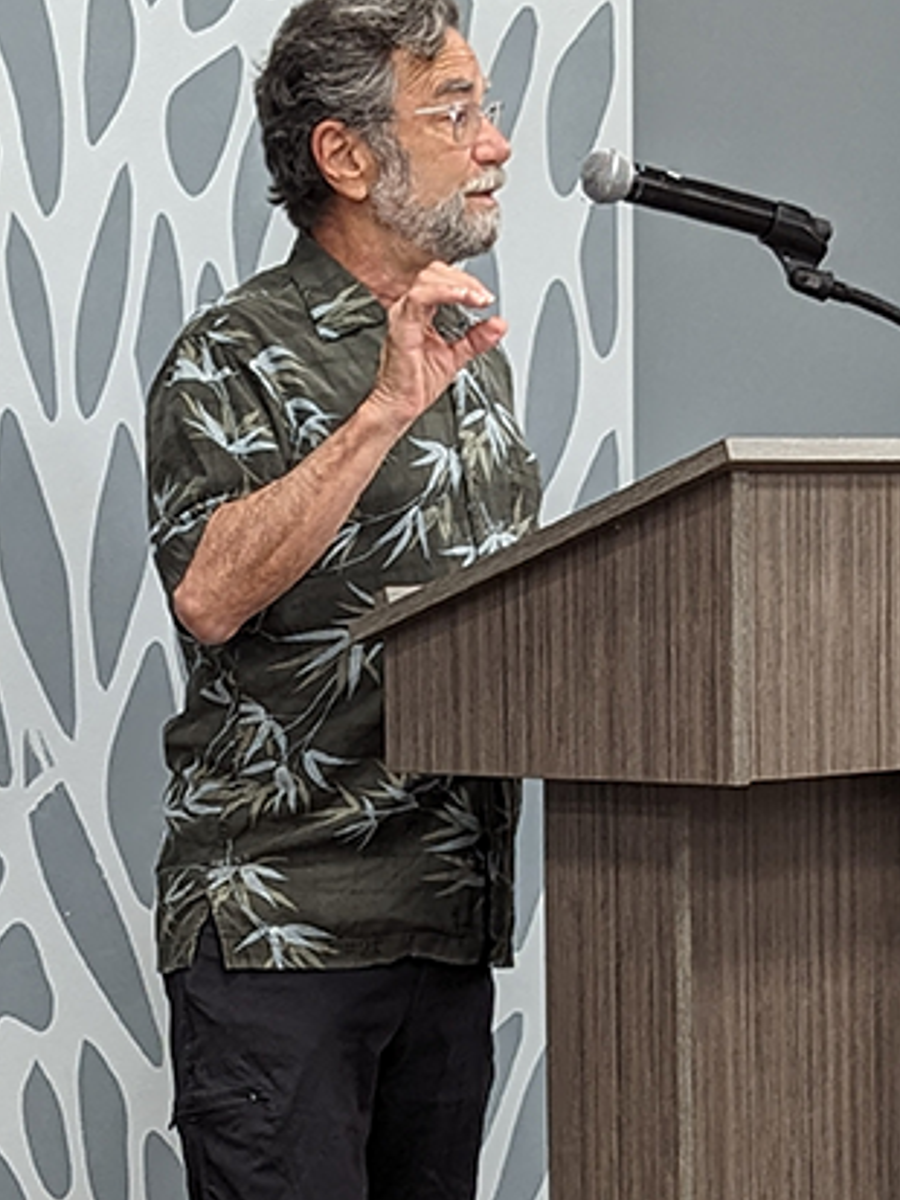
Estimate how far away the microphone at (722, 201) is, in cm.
257.4
